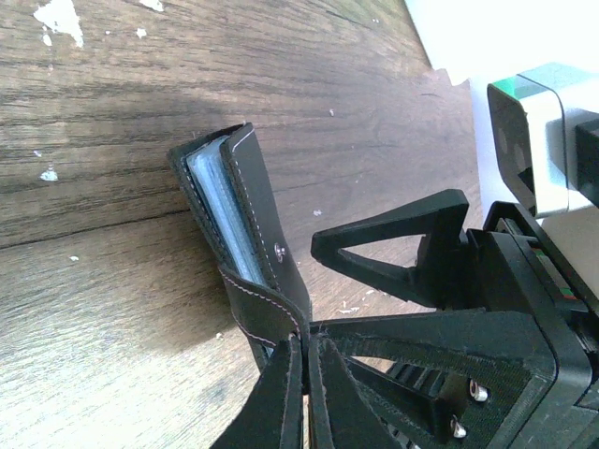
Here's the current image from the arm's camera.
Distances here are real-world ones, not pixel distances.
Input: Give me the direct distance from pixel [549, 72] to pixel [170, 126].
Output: Around 14.9 cm.
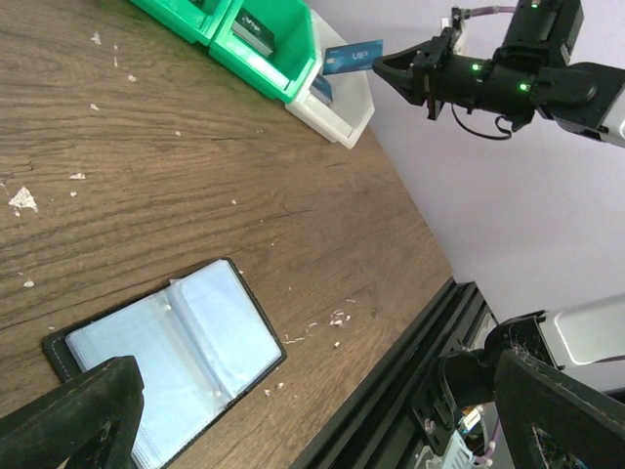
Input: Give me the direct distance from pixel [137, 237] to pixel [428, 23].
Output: Around 66.3 cm.
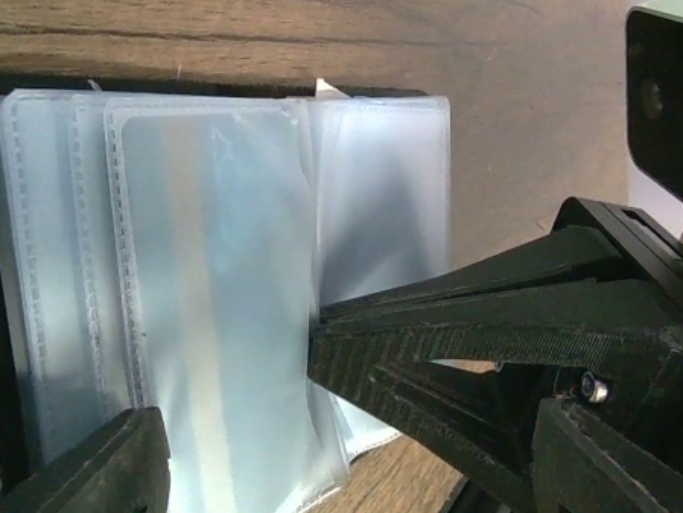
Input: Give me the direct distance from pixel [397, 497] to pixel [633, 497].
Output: Around 15.4 cm.
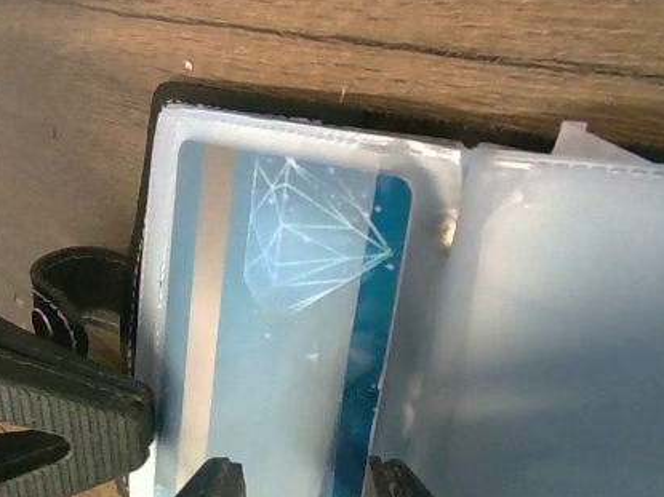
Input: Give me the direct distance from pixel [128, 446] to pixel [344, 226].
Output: Around 6.8 cm.
